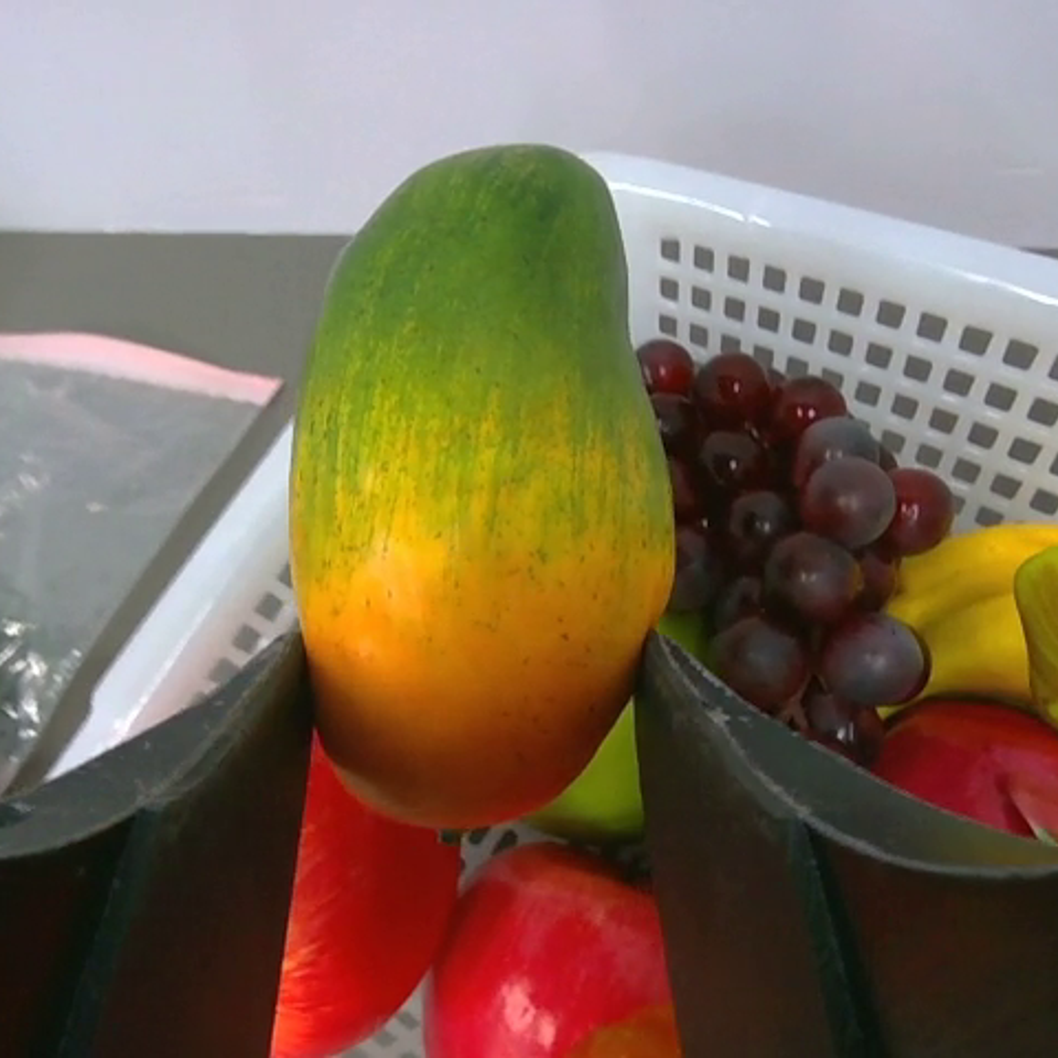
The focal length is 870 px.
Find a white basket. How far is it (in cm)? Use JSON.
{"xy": [942, 331], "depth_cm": 21.5}
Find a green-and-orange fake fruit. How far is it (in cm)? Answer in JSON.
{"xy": [479, 463], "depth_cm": 11.5}
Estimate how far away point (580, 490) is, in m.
0.118
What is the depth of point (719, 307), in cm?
24.9
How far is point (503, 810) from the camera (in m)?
0.129
